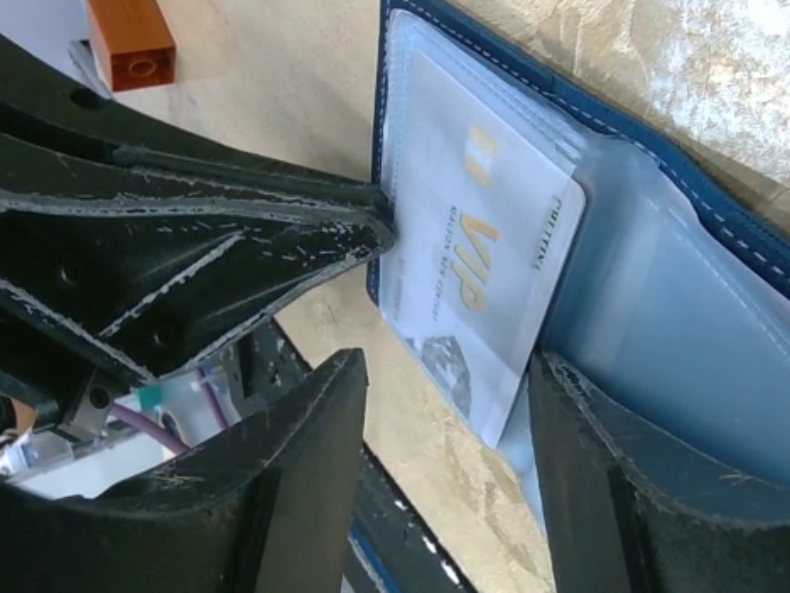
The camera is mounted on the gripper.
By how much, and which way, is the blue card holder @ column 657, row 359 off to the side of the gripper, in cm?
The lateral offset of the blue card holder @ column 657, row 359 from the gripper fingertips is 3.8 centimeters right.
